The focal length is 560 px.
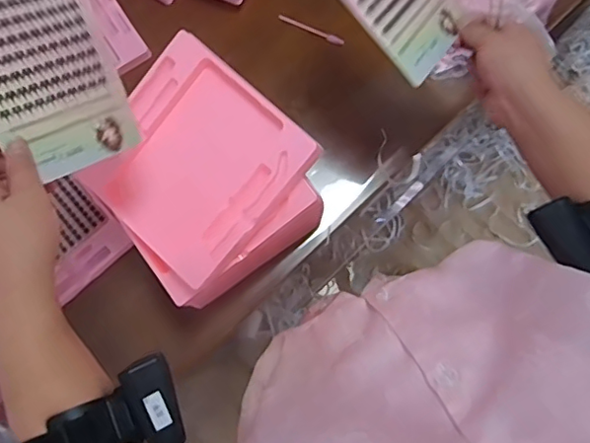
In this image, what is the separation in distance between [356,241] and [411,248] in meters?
0.151

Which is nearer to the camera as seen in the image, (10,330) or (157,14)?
(10,330)

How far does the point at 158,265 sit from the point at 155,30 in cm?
37.3

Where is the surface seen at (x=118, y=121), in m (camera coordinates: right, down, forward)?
(-0.150, -0.085, 0.478)

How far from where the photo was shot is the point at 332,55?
765mm

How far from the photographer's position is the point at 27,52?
424 mm

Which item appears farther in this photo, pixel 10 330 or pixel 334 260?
pixel 334 260

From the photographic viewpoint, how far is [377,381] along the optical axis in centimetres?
34.0

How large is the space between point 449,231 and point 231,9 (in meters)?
0.974

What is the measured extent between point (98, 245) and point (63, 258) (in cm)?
4.9

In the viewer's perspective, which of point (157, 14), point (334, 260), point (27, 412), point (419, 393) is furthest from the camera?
point (334, 260)

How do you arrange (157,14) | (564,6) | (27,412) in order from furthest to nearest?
(564,6), (157,14), (27,412)

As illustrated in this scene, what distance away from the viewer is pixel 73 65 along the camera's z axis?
1.464 feet

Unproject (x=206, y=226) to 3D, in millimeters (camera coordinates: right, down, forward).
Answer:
(-91, 5, 576)

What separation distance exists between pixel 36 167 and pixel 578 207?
1.454 feet

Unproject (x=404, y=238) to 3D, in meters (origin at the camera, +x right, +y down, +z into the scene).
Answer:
(0.295, 0.045, 1.519)

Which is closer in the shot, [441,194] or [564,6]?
[564,6]

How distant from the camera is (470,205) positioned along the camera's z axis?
1.564 meters

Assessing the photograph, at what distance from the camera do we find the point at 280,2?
773 mm

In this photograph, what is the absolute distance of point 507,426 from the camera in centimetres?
27.4

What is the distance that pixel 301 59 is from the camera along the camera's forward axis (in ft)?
2.516

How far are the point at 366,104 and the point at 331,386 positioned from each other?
505 mm

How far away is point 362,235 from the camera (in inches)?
59.33
